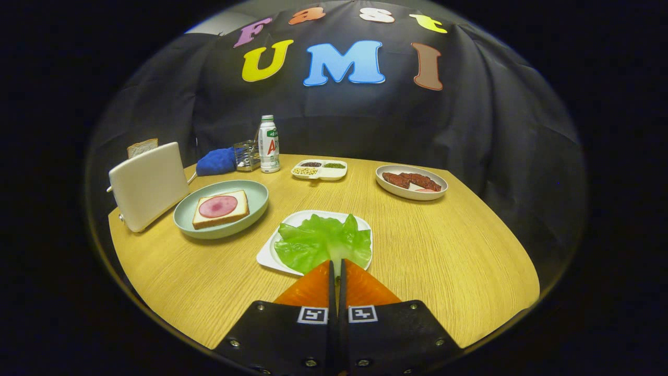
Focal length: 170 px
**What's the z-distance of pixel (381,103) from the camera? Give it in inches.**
Around 23.0 inches.

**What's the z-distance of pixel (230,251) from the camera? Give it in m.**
Somewhere near 0.195 meters.

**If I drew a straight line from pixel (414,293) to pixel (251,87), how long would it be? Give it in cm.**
That's roughly 106.6 centimeters.

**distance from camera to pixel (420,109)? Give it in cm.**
I'd say 56.9 centimeters.

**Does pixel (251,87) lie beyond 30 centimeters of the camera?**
Yes.

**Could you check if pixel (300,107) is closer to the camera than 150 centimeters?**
Yes.

